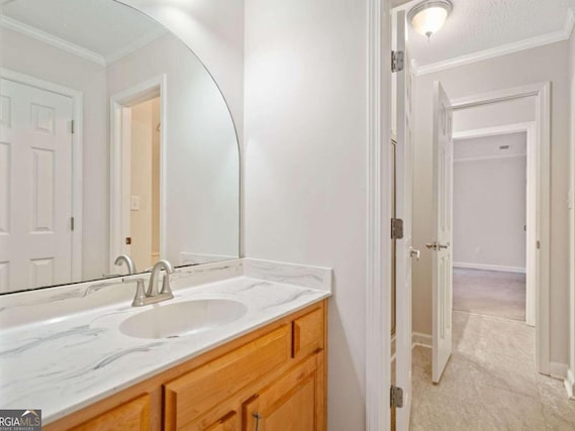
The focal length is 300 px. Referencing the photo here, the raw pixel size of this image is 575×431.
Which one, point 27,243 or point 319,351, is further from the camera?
point 319,351

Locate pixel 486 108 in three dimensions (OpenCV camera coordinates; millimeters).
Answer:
(2422, -1301, 3486)

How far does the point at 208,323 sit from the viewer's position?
125 cm

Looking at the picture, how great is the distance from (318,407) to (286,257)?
666mm

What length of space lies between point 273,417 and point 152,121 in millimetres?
1309

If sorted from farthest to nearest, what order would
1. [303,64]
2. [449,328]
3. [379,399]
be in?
1. [449,328]
2. [303,64]
3. [379,399]

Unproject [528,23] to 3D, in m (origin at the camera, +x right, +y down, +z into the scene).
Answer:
(1.69, -1.35, 2.00)

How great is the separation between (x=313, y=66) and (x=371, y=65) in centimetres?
30

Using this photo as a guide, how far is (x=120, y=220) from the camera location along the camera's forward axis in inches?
49.7

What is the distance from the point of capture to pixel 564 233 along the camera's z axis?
1980mm

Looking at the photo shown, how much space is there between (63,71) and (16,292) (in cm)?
77

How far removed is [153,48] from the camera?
4.39ft

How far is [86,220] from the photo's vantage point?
1155 millimetres

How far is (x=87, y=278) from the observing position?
114cm

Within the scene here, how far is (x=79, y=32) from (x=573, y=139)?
2.67 metres

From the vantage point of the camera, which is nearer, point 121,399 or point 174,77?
point 121,399

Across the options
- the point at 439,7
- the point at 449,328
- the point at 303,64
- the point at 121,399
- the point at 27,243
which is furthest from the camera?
the point at 449,328

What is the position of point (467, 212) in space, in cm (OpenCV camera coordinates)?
(382, -6, 610)

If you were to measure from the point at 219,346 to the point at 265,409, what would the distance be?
315 millimetres

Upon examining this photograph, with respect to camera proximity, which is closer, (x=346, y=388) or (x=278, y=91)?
(x=346, y=388)

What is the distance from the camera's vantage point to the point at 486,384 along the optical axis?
76.3 inches

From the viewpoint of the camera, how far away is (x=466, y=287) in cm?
459

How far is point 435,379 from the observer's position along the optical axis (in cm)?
193
